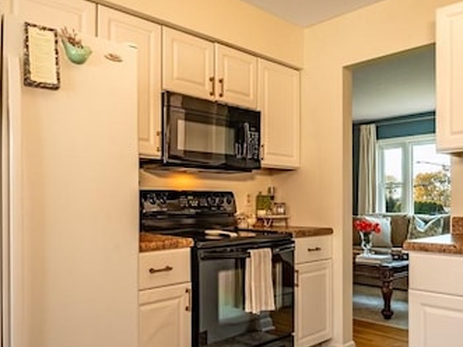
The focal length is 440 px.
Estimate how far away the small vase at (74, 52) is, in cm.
159.0
